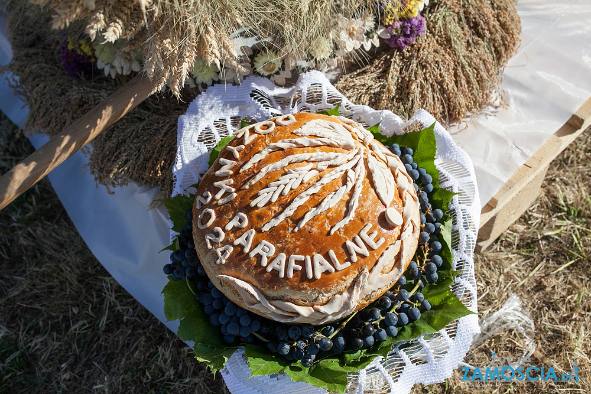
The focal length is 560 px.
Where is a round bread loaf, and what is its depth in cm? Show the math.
Pixel: (305, 218)
Opposite edges: (193, 227), (418, 209)
Apparent size = √((418 - 193)² + (227 - 209)²) = 226 px
Real size ≈ 28.2 cm
Depth = focal length × real size / apparent size = 560 × 28.2 / 226 = 69.9 cm
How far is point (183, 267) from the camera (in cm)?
78.8
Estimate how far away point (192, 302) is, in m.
0.774
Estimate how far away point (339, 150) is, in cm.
72.6
